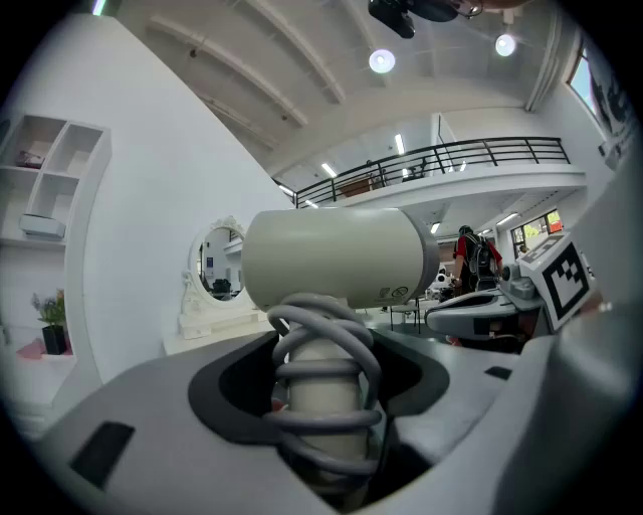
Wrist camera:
The distance between the camera and point <445, 178> comes out to 2.208 meters.
The camera sees point <210, 169> at a depth of 0.982 meters.
A string stretched from point <445, 178> to point <225, 158> would measure 3.456 meters.
In this image, the depth of point <360, 363> is roughly 0.073 meters.
The z-distance from the camera to point <331, 387> is 0.066 meters.
